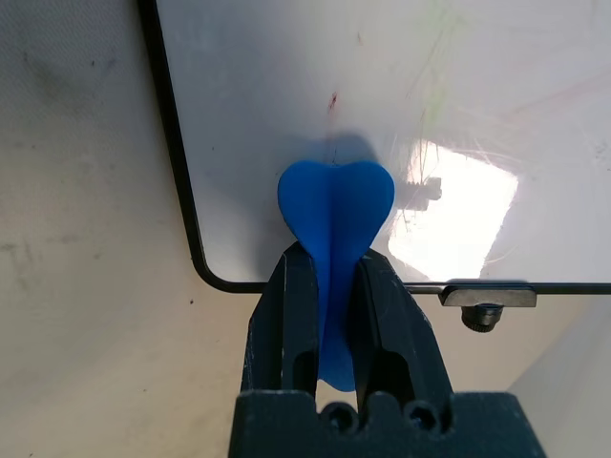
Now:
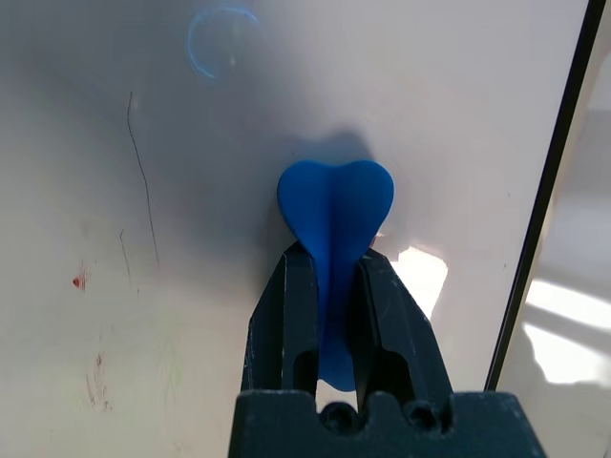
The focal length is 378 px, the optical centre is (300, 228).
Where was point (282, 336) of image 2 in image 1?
on the gripper
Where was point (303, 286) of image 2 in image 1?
on the gripper
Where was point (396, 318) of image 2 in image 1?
on the gripper
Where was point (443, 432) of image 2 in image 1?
on the gripper
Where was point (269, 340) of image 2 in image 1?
on the gripper
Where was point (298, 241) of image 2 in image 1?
on the gripper
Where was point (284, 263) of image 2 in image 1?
on the gripper
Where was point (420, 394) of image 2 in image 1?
on the gripper
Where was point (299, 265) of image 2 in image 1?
on the gripper
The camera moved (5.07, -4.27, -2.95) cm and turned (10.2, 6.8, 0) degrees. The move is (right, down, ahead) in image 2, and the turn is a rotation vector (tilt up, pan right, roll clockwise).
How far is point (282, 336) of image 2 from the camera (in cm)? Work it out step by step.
In image 1: it moves with the camera, so can't triangulate
Depth by eye ~ 8.0 cm
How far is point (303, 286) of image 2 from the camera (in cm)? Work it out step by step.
In image 1: it moves with the camera, so can't triangulate
Depth by eye ~ 9.4 cm
